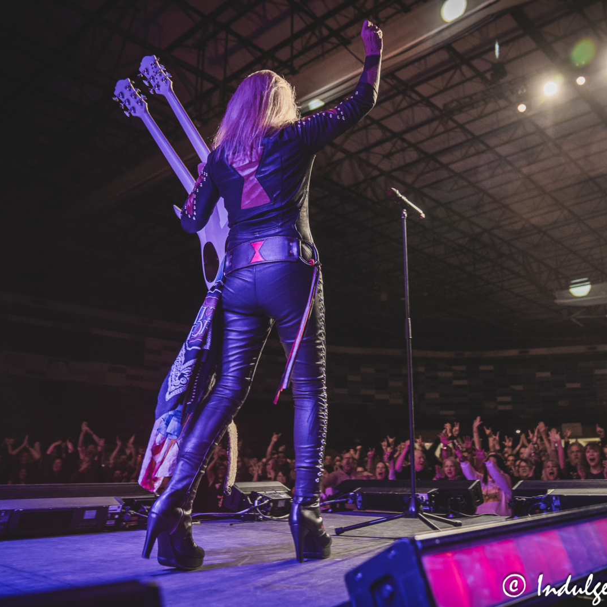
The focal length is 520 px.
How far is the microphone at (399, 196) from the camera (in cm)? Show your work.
Opposite edges: (386, 190), (425, 215)
Real size parallel to the image plane ≈ 26.6 cm
Apparent size = √((425 - 386)² + (215 - 190)²) = 46 px
Distance from the camera = focal length · real size / apparent size = 520 · 26.6 / 46 = 300.7 cm
